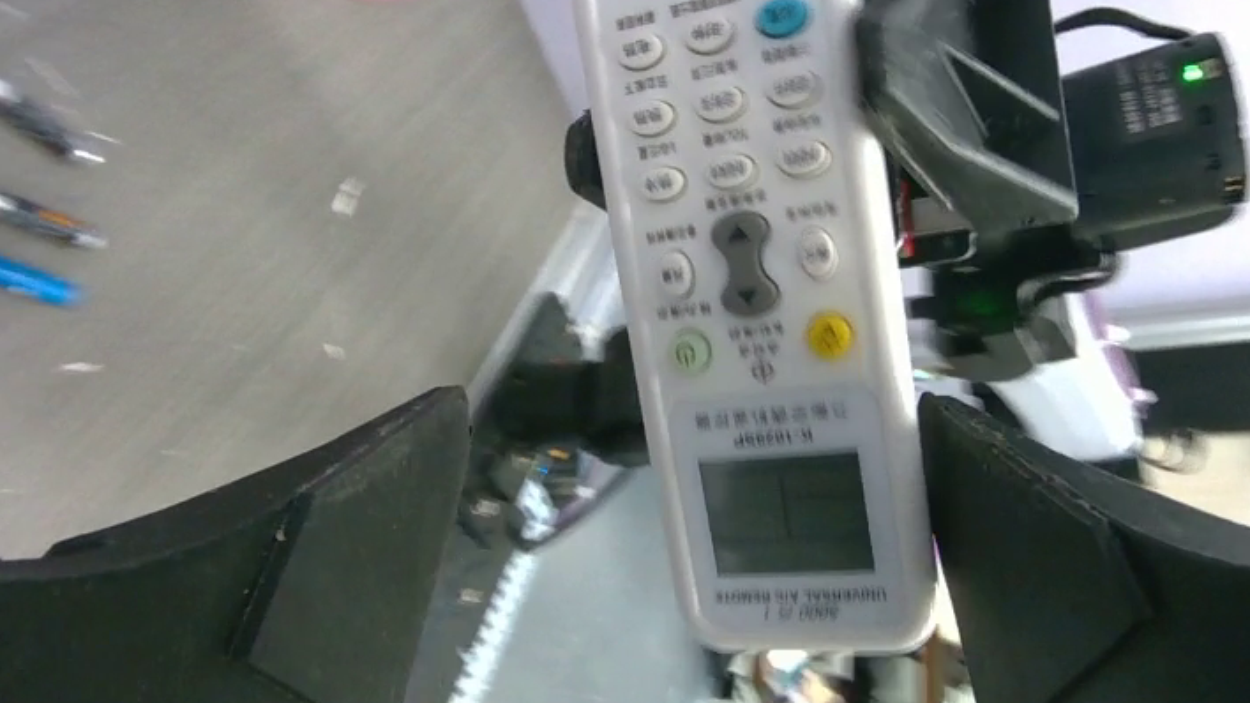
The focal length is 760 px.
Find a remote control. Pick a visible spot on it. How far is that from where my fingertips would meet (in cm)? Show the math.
Where the fingertips would meet: pixel (685, 401), depth ≈ 14.9 cm
Remote control: pixel (715, 4), depth ≈ 12.5 cm
Ahead = object depth - fingertip depth = 12.5 - 14.9 = -2.4 cm
Right of the fingertips ≈ 0.5 cm
Down from the fingertips ≈ -6.8 cm
Straight-line distance = sqrt(ahead^2 + right^2 + down^2) = sqrt((-2.4)^2 + 0.5^2 + (-6.8)^2) = 7.2 cm
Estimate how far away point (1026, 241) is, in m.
0.295
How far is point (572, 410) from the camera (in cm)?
50.9
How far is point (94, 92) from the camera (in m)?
0.310
